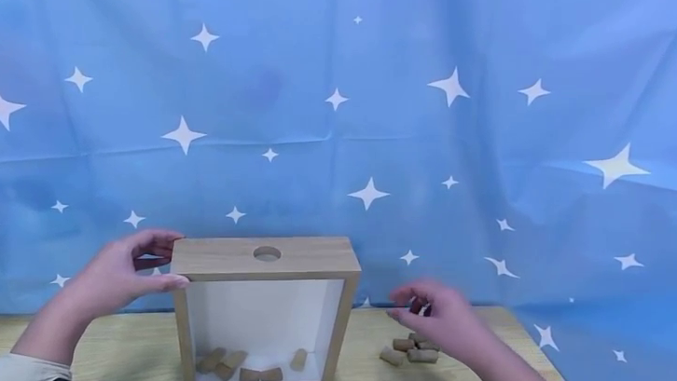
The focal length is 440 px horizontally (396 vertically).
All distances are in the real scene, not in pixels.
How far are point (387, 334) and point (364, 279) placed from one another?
0.376 ft

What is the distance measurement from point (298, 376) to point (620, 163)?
0.522 meters

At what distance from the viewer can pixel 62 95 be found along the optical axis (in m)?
0.538

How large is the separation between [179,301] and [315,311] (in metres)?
0.227

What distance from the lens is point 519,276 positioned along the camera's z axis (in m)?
0.799

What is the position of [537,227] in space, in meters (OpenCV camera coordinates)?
(0.284, 0.065, 0.712)

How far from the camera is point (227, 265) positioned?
0.496 m

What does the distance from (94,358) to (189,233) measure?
0.275 metres

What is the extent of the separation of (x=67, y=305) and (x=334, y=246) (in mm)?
317

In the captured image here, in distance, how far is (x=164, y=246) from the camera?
0.529 meters

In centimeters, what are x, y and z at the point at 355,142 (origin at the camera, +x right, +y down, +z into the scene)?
(2.1, -7.6, 68.6)

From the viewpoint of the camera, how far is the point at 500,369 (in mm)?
506

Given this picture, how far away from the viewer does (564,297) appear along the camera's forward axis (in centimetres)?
77.4

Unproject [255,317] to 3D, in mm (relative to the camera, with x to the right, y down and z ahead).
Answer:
(-124, 215, 640)

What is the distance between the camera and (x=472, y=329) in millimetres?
529

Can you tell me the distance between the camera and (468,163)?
2.321ft

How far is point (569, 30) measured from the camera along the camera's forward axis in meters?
0.548

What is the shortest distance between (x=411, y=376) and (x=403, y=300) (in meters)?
0.176
